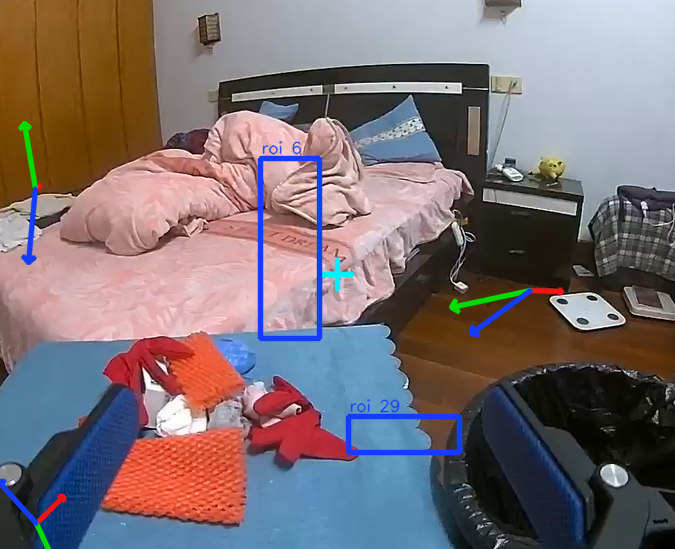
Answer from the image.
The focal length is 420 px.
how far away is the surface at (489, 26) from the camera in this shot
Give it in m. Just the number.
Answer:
1.83
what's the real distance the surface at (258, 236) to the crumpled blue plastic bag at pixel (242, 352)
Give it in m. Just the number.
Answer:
0.71
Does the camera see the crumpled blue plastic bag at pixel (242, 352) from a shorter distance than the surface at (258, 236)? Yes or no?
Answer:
Yes
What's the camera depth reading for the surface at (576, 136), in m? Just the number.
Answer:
1.81
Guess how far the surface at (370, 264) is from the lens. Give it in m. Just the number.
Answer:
1.23
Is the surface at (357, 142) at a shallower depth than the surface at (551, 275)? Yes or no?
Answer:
No
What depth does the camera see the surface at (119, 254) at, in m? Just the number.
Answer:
1.08
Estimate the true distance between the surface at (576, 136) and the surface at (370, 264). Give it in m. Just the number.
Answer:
1.44
